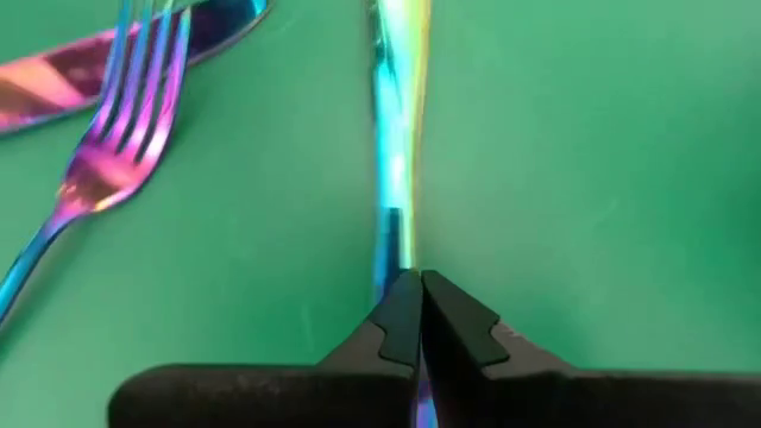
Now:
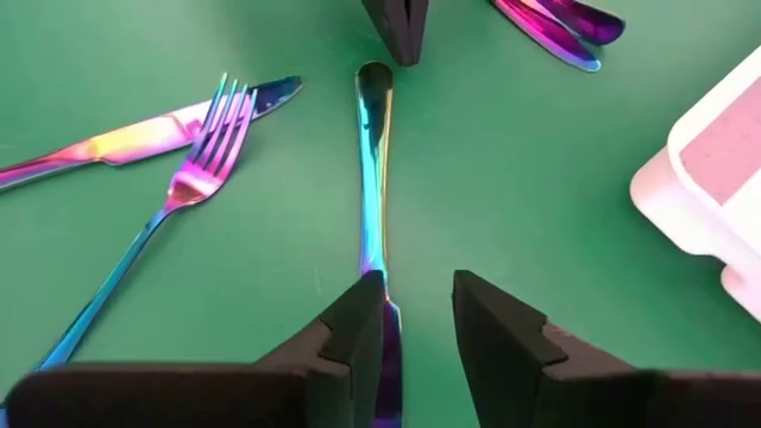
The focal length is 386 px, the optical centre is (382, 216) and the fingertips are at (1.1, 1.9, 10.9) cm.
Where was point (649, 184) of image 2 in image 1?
out of view
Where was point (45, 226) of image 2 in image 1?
out of view
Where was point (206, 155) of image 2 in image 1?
[117, 130]
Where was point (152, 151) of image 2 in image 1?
[27, 120]
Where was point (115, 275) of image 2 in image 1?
out of view
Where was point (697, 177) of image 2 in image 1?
out of view
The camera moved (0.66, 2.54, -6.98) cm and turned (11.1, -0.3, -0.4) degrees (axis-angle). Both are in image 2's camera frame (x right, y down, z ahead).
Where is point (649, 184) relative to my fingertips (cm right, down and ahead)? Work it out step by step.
Same point in image 1: out of view, so can't triangulate
Depth ≈ 16.5 cm
Right of the camera ≈ 11.6 cm
Down from the camera ≈ -1.4 cm
Offset = (right, down, depth) - fingertips = (11.6, -1.4, 16.5) - (1.1, 1.9, 10.9) = (10.5, -3.3, 5.6) cm
If I closed now, would that point be between the fingertips? no
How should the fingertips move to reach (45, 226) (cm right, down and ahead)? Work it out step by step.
Same point in image 1: out of view, so can't triangulate
Depth ≈ 18.1 cm
Right of the camera ≈ -16.0 cm
Down from the camera ≈ 0.5 cm
Offset = (right, down, depth) - fingertips = (-16.0, 0.5, 18.1) - (1.1, 1.9, 10.9) = (-17.1, -1.4, 7.2) cm
If I closed now, would that point be between the fingertips? no
